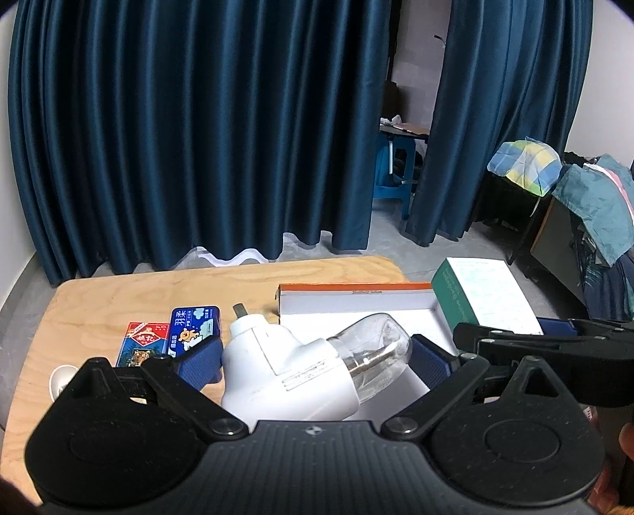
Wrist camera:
Okay, the spot at pixel (134, 138) versus the spot at pixel (336, 197): which one's closer to the camera?
spot at pixel (134, 138)
How far into the scene is the spot at pixel (522, 381), counting from the camera? Use cm.
7
For this image, is the spot at pixel (298, 359) less than 20 cm away from the camera? Answer yes or no.
yes
How far from the camera would you say the spot at pixel (318, 130) is? Use cm.
90
distance camera the spot at pixel (302, 369)
Use cm.
11
